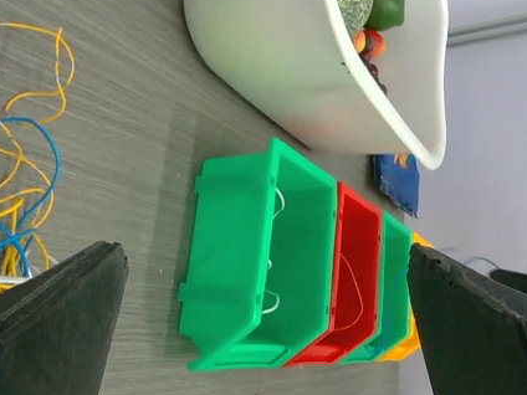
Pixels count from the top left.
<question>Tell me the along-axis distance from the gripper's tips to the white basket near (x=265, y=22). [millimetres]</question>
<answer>Something like 242 millimetres.</answer>
